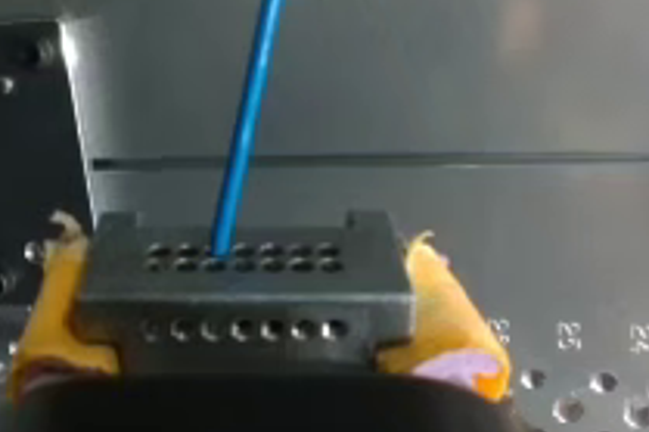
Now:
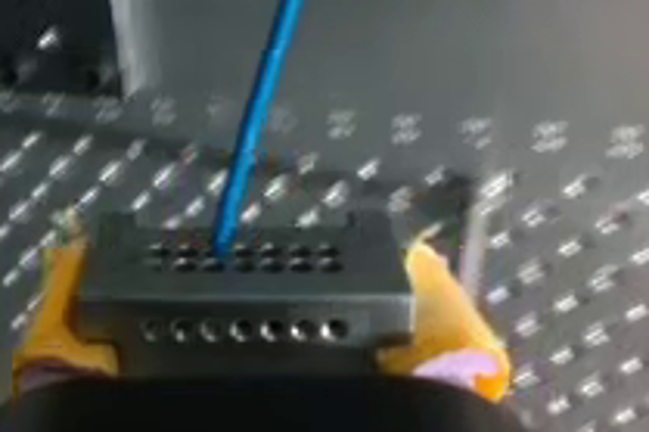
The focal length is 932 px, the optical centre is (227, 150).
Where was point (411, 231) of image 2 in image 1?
hidden
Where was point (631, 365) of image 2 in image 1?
out of view
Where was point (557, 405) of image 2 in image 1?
out of view
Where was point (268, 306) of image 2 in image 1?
moved
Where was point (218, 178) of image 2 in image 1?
hidden
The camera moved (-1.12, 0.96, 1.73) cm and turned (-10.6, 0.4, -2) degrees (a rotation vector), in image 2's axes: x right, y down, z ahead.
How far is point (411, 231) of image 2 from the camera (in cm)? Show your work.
Match in image 1: hidden, so can't triangulate
Depth ≈ 29.6 cm
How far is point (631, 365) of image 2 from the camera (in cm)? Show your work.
Match in image 1: out of view, so can't triangulate
Depth ≈ 29.4 cm
